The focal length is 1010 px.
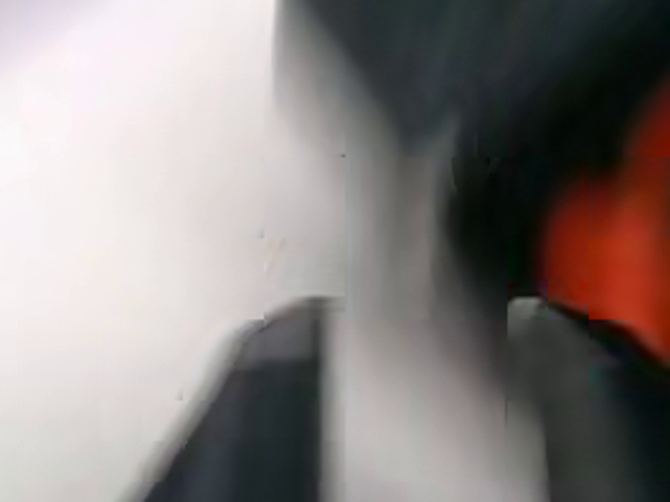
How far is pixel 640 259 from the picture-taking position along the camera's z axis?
0.130 meters

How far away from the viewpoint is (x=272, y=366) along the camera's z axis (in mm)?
81

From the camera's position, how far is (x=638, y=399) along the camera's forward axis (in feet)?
0.260

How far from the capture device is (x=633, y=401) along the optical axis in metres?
0.079
